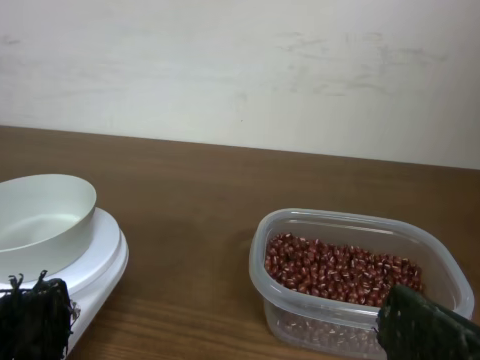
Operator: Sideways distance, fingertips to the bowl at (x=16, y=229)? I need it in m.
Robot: 0.216 metres left
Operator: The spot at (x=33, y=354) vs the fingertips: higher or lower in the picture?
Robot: lower
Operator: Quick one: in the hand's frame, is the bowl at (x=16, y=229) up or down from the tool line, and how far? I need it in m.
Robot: 0.109 metres down
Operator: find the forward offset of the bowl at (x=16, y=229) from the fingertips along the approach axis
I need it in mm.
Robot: 200 millimetres
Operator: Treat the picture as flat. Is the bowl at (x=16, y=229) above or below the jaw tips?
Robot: above
